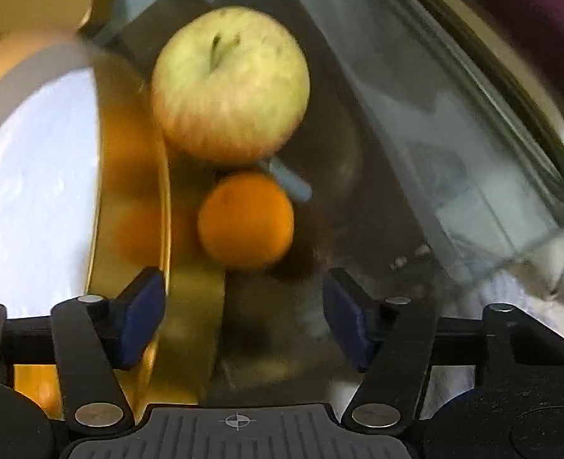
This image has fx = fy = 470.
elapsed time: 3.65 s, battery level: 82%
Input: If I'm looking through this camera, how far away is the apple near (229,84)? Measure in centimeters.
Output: 19.6 centimeters.
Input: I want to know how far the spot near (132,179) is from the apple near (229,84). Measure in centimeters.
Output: 5.9 centimeters.
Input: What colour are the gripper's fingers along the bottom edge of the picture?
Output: The gripper's fingers are black.
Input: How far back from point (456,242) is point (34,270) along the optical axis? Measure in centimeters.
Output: 8.3 centimeters.
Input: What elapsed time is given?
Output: The elapsed time is 3.65 s.
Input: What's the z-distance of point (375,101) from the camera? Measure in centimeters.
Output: 27.2 centimeters.
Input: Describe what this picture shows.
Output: An apple and a smaller orange fruit lie on a dark surface beside a curved, shiny yellowish object, with a black gripper along the bottom edge.
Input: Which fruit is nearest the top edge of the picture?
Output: An apple
